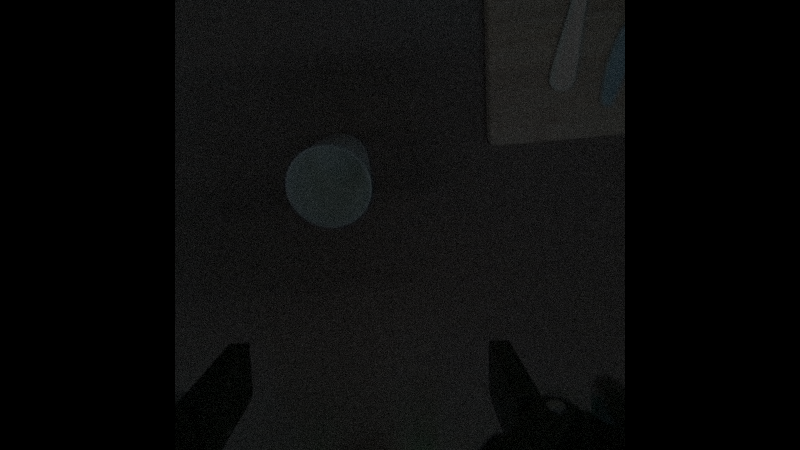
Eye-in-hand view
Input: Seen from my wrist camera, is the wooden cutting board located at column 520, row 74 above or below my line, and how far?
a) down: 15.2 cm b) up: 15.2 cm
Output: b
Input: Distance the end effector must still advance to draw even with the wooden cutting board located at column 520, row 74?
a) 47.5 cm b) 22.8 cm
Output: b
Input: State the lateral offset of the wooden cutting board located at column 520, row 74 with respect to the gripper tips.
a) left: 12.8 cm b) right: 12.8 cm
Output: b
